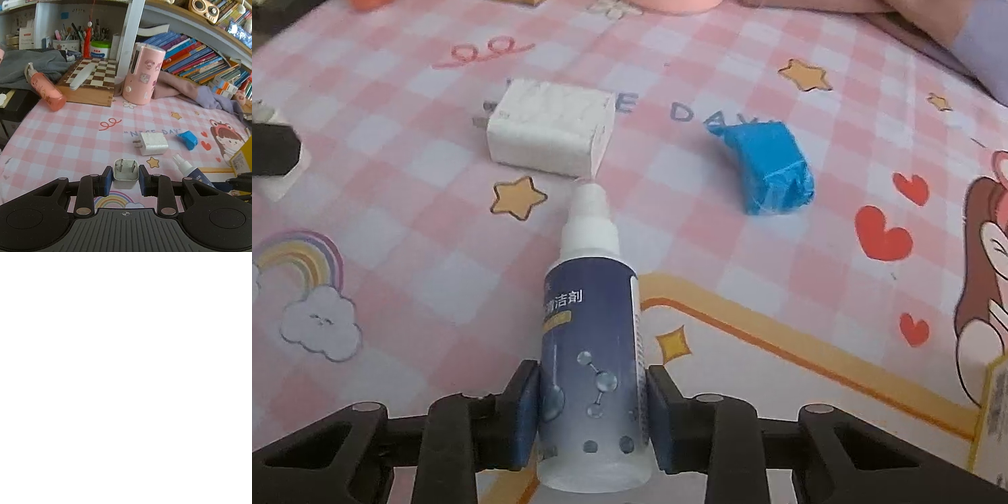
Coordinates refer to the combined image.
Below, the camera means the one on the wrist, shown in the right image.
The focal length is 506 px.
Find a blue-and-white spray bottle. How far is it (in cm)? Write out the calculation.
Location: (594, 325)
Edges: (542, 344), (640, 332)
Apparent size = sqrt((640 - 542)^2 + (344 - 332)^2) = 99 px
Actual size: about 2.6 cm
Depth = focal length * actual size / apparent size = 506 * 2.6 / 99 = 13.3 cm
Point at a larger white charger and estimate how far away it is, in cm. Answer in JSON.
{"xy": [550, 129], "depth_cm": 21.3}
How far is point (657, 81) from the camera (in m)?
0.27
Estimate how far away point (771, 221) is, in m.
0.22
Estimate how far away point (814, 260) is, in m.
0.20
